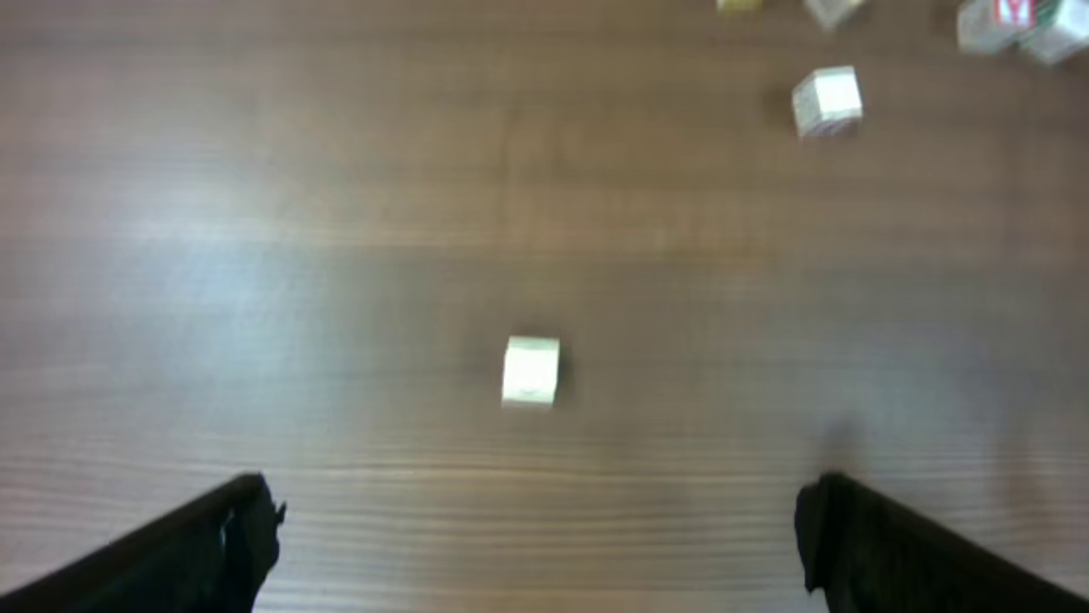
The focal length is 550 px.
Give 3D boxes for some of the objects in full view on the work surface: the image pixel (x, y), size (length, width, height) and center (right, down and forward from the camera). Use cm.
white cube: [531, 363]; [4.6, 3.2, 2.7]; [-0.9, 4.1, 34.3] cm
white cube: [829, 101]; [6.6, 4.6, 3.1]; [19.9, -15.2, 38.8] cm

